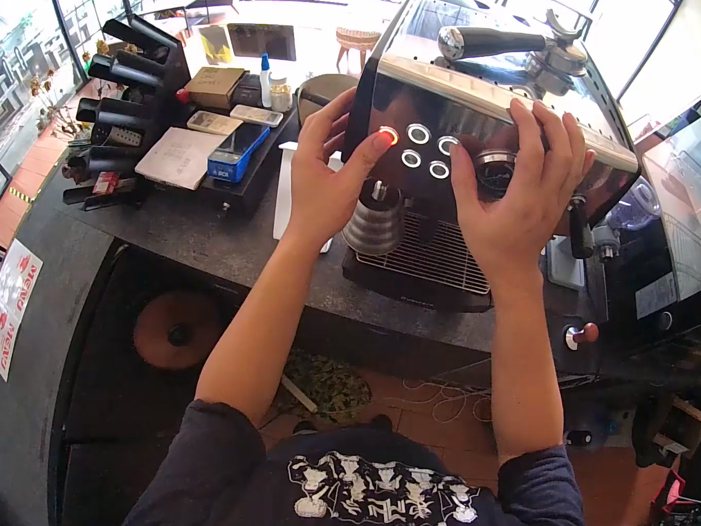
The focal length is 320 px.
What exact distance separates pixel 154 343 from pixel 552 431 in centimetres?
90.8

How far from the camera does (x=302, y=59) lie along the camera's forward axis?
75.1cm

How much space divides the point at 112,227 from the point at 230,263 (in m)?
0.385

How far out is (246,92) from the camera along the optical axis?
0.706 metres

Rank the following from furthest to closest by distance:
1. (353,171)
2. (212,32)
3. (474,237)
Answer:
(212,32)
(353,171)
(474,237)

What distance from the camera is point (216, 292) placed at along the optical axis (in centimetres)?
76.9

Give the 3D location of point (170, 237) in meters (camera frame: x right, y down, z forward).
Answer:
(-0.444, -0.061, 0.689)

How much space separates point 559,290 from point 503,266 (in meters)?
0.594

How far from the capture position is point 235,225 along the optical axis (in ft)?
2.264

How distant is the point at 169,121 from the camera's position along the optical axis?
26.59 inches

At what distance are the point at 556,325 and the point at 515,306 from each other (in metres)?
0.535

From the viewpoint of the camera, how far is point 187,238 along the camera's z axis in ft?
2.266

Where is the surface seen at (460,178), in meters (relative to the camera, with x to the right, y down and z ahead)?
(0.090, -0.070, 0.246)

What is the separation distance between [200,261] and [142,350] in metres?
0.353

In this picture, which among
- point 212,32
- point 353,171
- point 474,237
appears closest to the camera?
point 474,237

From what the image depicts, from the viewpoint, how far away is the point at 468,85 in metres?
0.209

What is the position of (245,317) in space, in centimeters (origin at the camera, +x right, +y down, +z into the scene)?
(-10.9, 5.7, 31.5)

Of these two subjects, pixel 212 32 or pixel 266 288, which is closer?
pixel 266 288

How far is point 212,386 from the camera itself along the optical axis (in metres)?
0.317

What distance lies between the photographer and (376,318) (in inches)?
25.23

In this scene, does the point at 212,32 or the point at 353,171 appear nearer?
the point at 353,171

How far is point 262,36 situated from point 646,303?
1.149m
